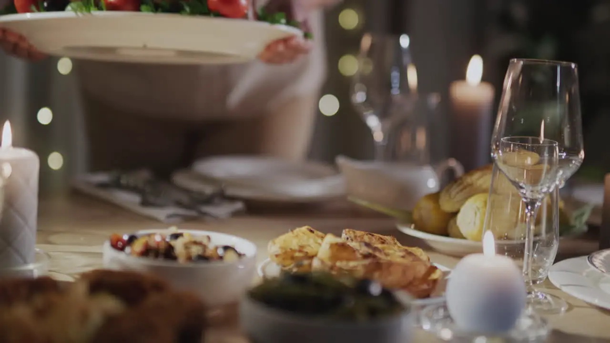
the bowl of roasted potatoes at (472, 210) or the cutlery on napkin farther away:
The cutlery on napkin
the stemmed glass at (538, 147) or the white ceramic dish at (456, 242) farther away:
The white ceramic dish
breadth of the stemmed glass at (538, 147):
8.3 centimeters
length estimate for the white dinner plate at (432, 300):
16.8 centimeters
